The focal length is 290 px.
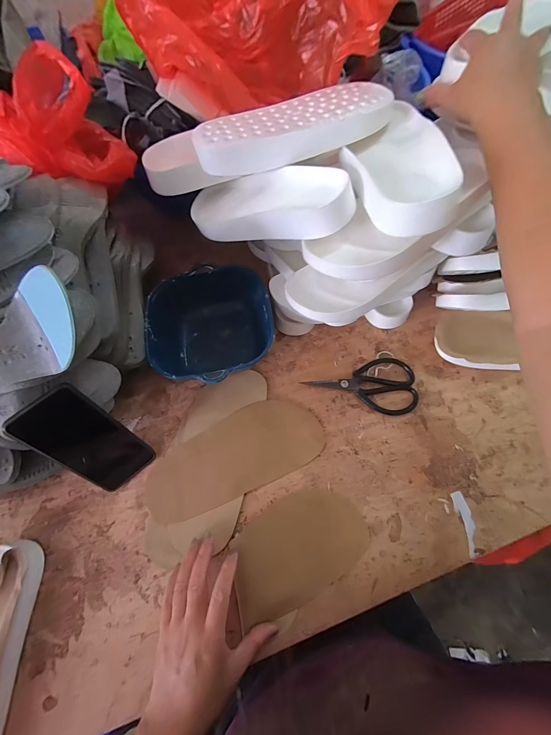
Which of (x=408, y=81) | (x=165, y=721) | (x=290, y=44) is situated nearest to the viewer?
(x=165, y=721)

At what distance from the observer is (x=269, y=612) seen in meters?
0.34

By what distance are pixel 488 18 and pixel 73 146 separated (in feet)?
1.86

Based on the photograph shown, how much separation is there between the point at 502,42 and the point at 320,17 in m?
0.21

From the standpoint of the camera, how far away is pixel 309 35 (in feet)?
1.19

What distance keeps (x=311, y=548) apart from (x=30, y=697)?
355mm

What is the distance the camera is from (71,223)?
354 mm

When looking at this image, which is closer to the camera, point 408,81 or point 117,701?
point 117,701

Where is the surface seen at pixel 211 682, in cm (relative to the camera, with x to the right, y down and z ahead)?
(-6.2, 30.4, 27.9)

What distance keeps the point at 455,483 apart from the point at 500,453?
0.265 ft

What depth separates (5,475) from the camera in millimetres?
375

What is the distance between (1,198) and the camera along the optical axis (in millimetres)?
262

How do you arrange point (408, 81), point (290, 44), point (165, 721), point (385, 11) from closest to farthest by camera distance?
1. point (165, 721)
2. point (385, 11)
3. point (290, 44)
4. point (408, 81)

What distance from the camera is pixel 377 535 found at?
37.2cm

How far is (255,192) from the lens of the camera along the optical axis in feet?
1.24

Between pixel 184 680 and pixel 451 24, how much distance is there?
41.04 inches

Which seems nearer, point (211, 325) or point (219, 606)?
point (219, 606)

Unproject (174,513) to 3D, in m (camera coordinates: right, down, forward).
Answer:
(-0.134, 0.195, 0.384)

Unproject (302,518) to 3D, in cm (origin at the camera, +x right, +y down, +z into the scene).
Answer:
(3.6, 20.1, 38.5)

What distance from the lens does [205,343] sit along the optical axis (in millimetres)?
494

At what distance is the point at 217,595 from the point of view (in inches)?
11.94

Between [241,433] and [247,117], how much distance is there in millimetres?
406
